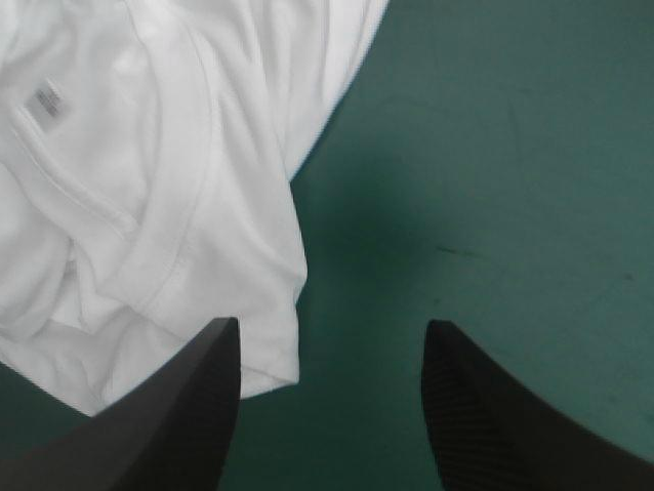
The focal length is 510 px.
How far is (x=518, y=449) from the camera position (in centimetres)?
7.1

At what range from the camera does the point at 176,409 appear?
0.264 ft

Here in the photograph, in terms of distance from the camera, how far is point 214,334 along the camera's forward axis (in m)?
0.11

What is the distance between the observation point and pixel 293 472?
254 millimetres

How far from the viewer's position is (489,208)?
227mm

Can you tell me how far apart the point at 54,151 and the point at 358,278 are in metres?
0.14

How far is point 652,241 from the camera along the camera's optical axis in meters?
0.23

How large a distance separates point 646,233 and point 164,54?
0.720 feet

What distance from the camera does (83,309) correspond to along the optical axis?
23.0 centimetres

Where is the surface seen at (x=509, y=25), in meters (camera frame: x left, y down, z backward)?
(-0.078, -0.094, -0.214)

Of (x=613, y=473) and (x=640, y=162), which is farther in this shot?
(x=640, y=162)

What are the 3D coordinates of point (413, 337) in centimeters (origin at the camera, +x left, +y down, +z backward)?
(-4.0, 4.3, -23.9)

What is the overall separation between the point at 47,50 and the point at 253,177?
88 millimetres

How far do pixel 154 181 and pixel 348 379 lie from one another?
0.415 feet

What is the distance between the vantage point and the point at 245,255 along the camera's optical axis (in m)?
0.22

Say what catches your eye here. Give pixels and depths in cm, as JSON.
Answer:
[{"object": "T-shirt", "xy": [154, 185], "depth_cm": 20.8}, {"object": "small label", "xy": [45, 103], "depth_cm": 18.8}, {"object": "ribbed neckband", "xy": [177, 220], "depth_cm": 21.3}]
